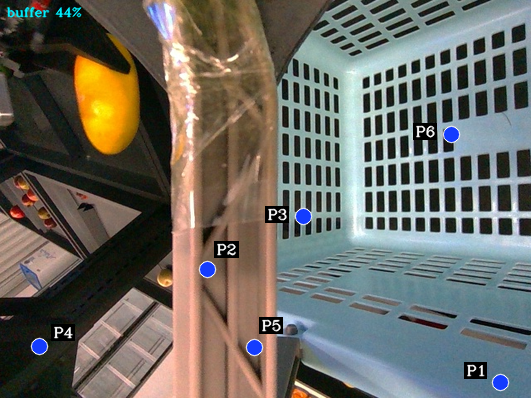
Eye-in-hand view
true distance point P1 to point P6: 240 mm
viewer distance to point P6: 301 mm
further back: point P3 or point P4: point P4
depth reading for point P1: 113 mm
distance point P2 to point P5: 20 mm
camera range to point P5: 73 mm
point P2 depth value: 73 mm
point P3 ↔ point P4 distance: 629 mm
